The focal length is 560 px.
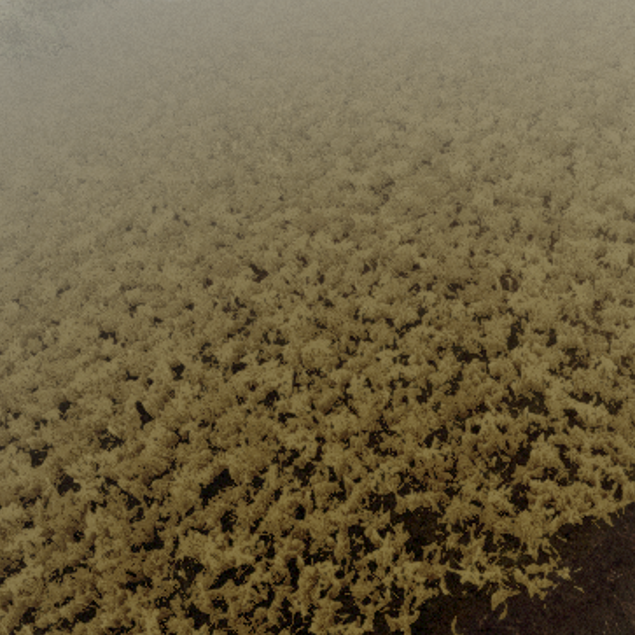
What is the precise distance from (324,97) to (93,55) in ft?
62.0

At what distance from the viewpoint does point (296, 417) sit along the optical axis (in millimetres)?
11675

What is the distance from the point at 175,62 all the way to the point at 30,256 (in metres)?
14.5

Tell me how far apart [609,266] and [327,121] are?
10.9 metres

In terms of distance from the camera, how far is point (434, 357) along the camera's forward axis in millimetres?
11479

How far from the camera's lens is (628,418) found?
9433 mm

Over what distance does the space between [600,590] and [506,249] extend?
7101 mm

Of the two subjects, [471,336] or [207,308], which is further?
[207,308]

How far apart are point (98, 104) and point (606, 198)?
22.8 m

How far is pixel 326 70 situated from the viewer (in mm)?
22394

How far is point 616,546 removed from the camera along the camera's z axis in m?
8.35

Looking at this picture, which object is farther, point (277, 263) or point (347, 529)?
point (277, 263)

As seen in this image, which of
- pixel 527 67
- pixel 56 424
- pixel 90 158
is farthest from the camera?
pixel 90 158

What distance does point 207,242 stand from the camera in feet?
53.8

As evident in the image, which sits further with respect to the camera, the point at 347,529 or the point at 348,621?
the point at 347,529

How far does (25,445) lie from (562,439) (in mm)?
10763

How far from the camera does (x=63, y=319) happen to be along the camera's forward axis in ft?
49.4

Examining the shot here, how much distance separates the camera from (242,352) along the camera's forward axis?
1321 centimetres

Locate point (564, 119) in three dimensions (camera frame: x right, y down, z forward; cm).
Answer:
(720, -576, 1480)

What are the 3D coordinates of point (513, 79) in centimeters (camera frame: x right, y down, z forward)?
(694, -845, 1803)

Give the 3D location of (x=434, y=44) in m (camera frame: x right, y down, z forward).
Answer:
(4.93, -11.60, 21.79)

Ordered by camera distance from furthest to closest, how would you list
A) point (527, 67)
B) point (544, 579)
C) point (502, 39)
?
point (502, 39), point (527, 67), point (544, 579)

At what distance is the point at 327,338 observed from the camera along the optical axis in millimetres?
12662
